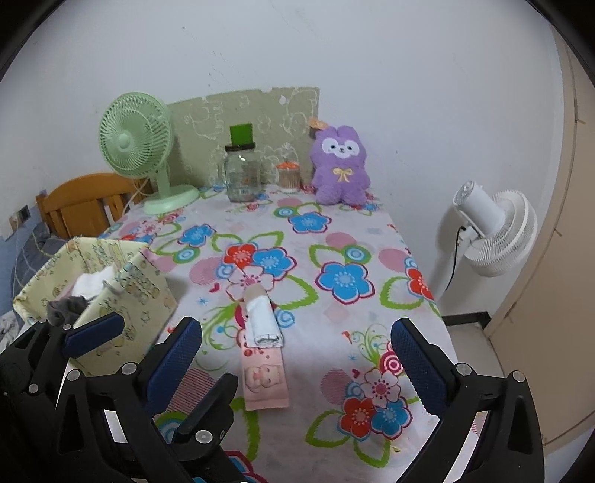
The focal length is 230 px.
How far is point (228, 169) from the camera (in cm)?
48.5
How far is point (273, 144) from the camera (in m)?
0.583
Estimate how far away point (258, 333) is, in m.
0.208
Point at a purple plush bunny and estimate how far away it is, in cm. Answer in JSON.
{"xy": [340, 167], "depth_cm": 48.6}
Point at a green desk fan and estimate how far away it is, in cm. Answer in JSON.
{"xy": [138, 141], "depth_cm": 36.4}
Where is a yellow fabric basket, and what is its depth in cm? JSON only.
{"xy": [149, 286], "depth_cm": 21.1}
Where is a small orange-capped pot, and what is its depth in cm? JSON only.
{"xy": [288, 177], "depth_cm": 55.3}
